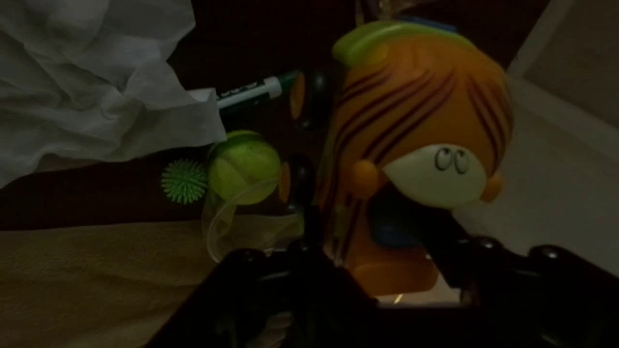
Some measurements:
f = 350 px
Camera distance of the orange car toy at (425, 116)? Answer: Roughly 0.129 metres
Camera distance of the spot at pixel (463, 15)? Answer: Roughly 0.345 metres
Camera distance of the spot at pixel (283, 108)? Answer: Roughly 0.322 metres
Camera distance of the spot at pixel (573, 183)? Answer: Roughly 1.447 metres
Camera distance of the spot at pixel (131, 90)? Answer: Roughly 0.235 metres
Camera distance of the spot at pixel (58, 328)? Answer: Roughly 0.367 metres
